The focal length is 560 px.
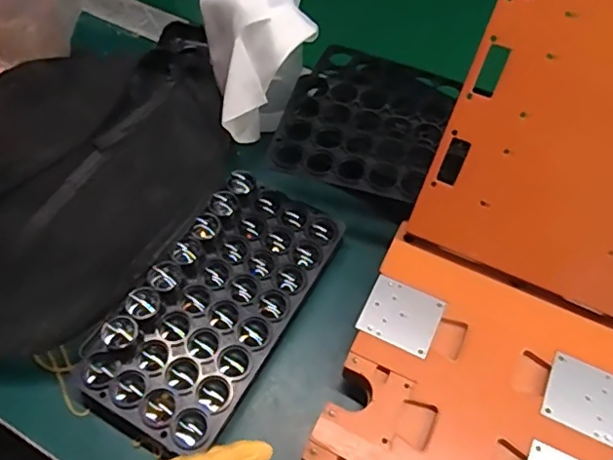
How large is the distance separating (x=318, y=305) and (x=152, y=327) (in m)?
0.120

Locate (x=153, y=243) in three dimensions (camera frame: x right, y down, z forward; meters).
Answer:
(-0.105, 0.009, 0.383)

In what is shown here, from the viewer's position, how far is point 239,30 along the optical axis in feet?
1.349

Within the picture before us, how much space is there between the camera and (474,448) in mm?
329

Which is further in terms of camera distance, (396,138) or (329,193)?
(329,193)

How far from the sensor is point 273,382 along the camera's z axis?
38.1cm

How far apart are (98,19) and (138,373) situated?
1.268 feet

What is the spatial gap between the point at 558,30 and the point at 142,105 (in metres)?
0.306

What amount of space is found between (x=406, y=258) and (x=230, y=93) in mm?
182

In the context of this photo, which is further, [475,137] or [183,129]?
[183,129]

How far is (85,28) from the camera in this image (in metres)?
0.547

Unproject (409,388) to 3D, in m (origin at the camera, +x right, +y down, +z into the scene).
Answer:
(0.063, 0.097, 0.346)

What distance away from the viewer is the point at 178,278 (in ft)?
1.279

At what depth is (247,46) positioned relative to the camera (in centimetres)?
41.4

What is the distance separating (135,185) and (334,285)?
16.6cm

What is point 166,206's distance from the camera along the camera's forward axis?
0.406m

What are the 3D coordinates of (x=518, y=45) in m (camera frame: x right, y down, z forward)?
(0.128, -0.111, 0.340)

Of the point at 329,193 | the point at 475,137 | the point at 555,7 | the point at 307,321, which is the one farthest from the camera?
the point at 329,193

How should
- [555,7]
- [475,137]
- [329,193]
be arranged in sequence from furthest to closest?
[329,193] → [475,137] → [555,7]

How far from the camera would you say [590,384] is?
1.146 ft

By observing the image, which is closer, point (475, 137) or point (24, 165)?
point (475, 137)

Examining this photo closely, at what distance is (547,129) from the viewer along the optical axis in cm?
34.7

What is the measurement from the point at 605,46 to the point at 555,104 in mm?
40
